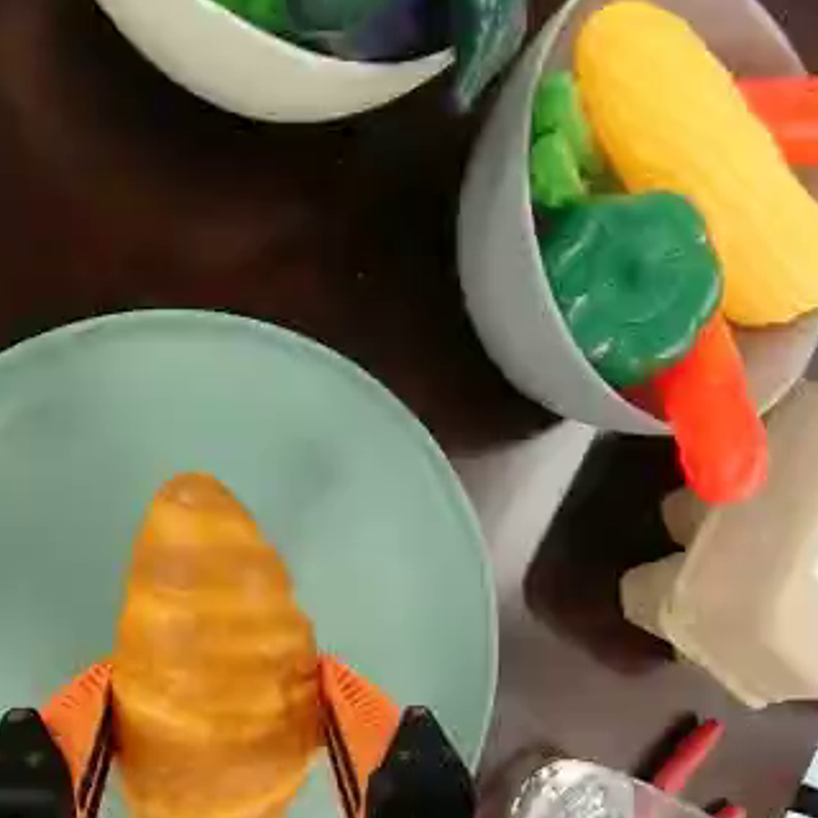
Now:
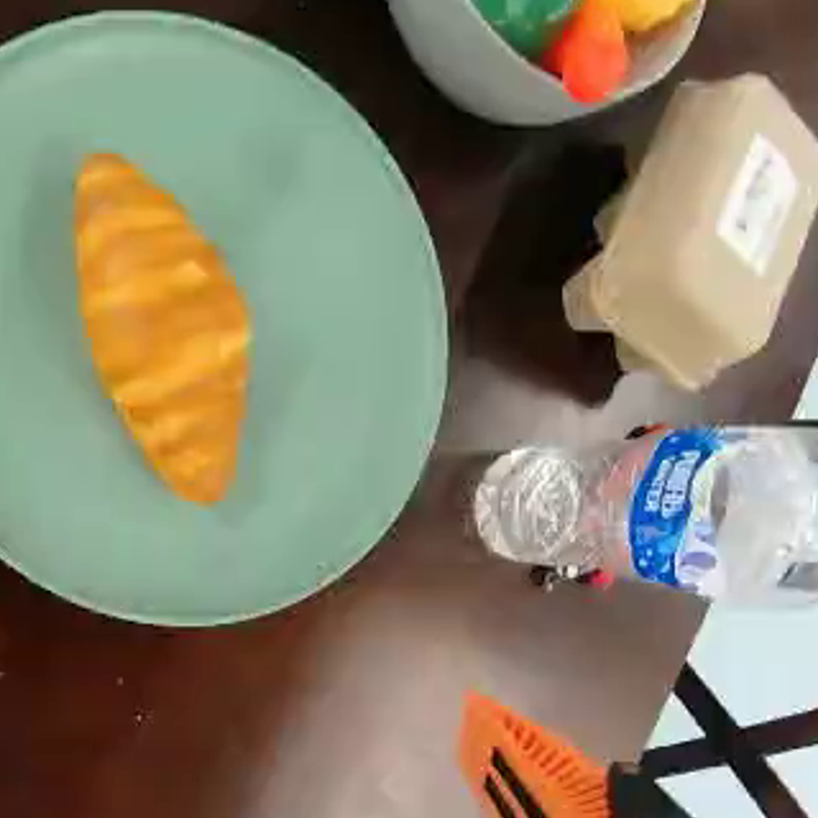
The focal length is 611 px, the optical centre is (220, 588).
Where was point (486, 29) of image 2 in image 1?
[581, 359]
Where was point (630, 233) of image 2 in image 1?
[713, 559]
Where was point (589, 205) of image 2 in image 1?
[655, 487]
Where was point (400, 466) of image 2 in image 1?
hidden
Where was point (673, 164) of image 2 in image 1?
[768, 485]
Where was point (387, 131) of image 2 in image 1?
[444, 413]
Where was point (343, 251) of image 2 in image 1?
[386, 564]
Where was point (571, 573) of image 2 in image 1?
out of view
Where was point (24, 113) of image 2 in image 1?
[16, 428]
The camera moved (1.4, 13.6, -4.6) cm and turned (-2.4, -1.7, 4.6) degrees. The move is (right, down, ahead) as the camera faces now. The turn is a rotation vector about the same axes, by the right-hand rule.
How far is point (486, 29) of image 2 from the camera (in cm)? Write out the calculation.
Same point in image 1: (581, 359)
Lens distortion: too large to triangulate
Depth ≈ 24.4 cm
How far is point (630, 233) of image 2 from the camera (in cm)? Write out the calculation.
Same point in image 1: (713, 559)
Lens distortion: small
With the camera's turn undone = (713, 559) rotated by (2.4, 1.7, -4.6) degrees = (741, 491)
Parallax in y = 491 - 233 = 258 px
Pixels from centre = 491 - 588 = -97 px
Depth = (focal length * move down - pixels from centre * move ahead) / parallax = (611 * 13.6 - (-97) * (-4.6)) / 258 = (8309.6 - 446.2) / 258 = 7863.4 / 258 = 30.5 cm
